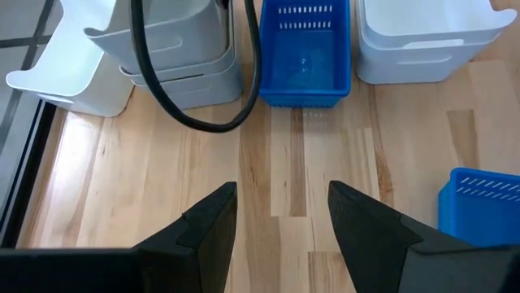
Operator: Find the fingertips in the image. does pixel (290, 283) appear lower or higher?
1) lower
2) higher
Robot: 1
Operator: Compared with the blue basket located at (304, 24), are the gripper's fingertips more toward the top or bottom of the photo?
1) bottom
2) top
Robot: 1
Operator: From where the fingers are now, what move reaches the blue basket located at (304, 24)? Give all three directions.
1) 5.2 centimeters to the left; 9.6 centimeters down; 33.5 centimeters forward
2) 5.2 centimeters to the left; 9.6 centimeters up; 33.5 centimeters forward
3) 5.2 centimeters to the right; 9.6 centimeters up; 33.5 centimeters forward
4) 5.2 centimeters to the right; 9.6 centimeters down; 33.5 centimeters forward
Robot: 3
